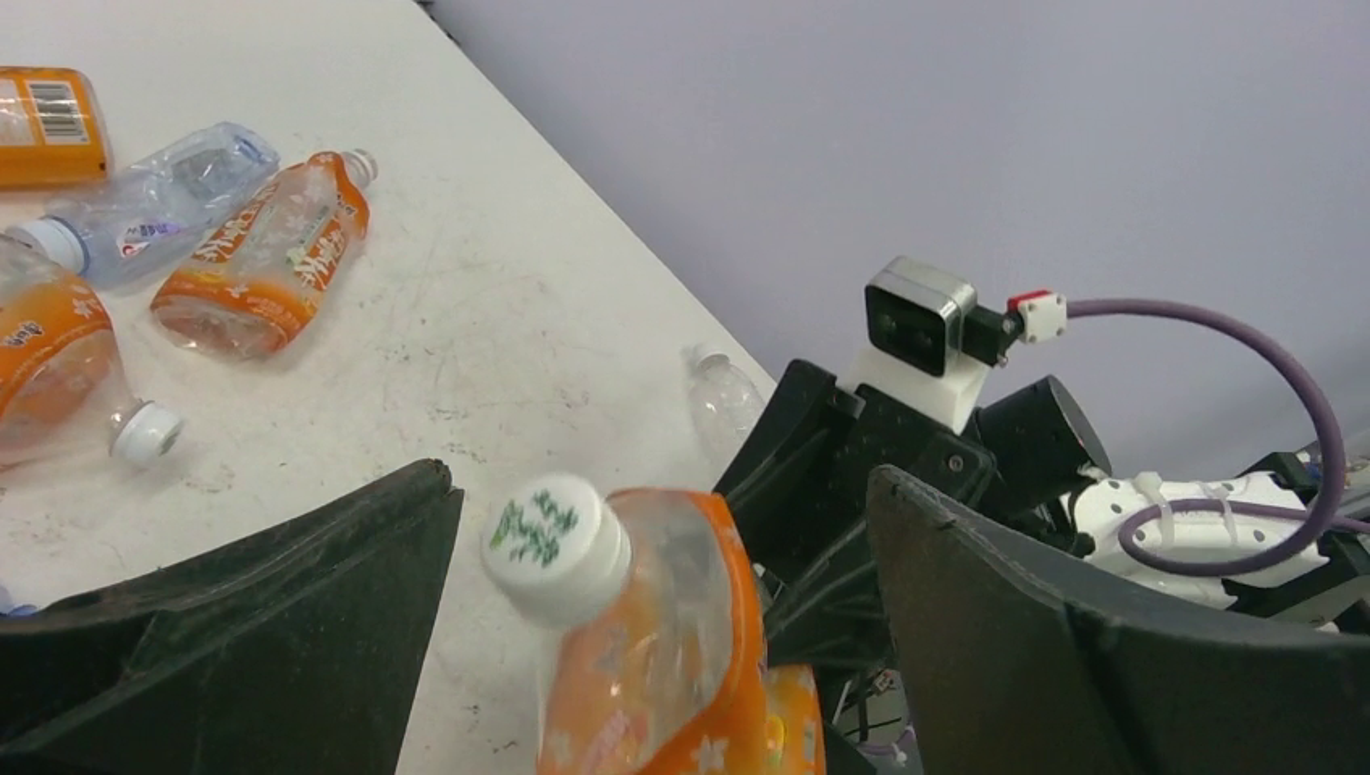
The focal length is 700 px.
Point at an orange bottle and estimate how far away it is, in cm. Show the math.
Position in the image: (54, 141)
Endpoints: (55, 68), (55, 186)
Apparent span = 186 - 68 = 118 px
Actual span ≈ 6.5 cm
Distance = focal length · actual span / apparent span = 700 · 6.5 / 118 = 38.6 cm
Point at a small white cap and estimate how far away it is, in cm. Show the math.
Position in the image: (554, 541)
Endpoints: (512, 497), (606, 610)
Apparent span = √((606 - 512)² + (610 - 497)²) = 147 px
Actual span ≈ 3.3 cm
Distance = focal length · actual span / apparent span = 700 · 3.3 / 147 = 15.7 cm
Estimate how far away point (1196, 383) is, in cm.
67.1
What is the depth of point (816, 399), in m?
0.309
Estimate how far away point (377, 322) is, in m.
0.511
